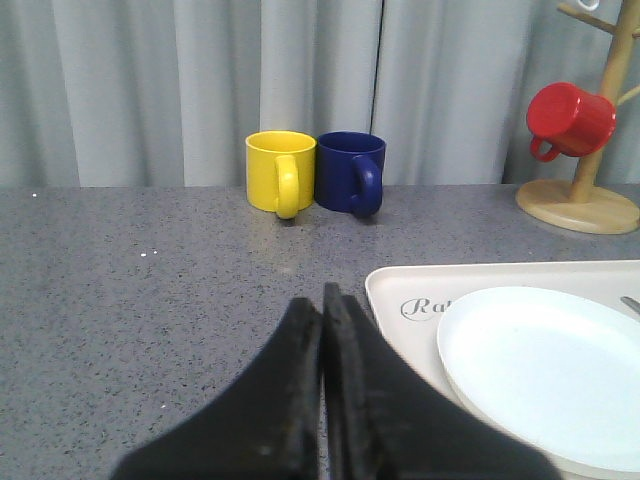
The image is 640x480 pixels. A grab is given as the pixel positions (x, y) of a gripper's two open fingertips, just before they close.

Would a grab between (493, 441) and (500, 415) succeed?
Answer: Yes

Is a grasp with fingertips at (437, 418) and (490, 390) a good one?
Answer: Yes

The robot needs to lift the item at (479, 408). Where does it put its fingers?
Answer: [[448, 410], [479, 395]]

